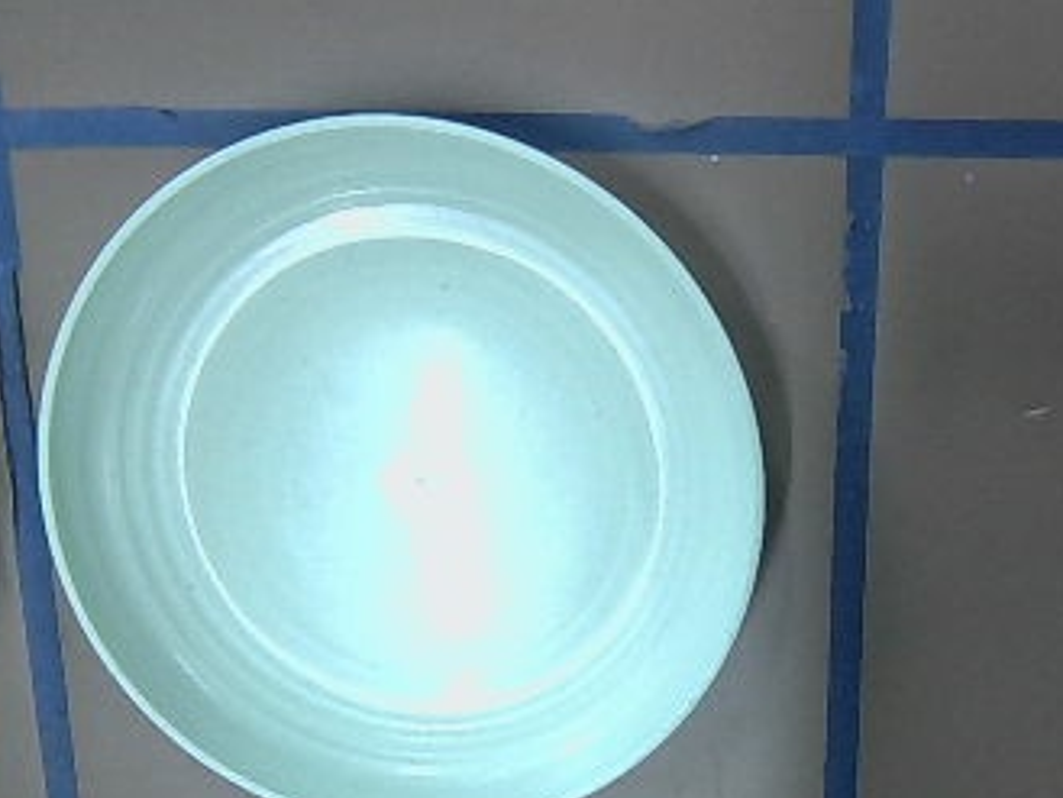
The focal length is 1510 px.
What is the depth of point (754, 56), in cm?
39.9
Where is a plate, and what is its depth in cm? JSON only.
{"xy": [402, 460], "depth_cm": 42.7}
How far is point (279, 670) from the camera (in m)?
0.442
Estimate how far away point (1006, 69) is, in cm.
39.9
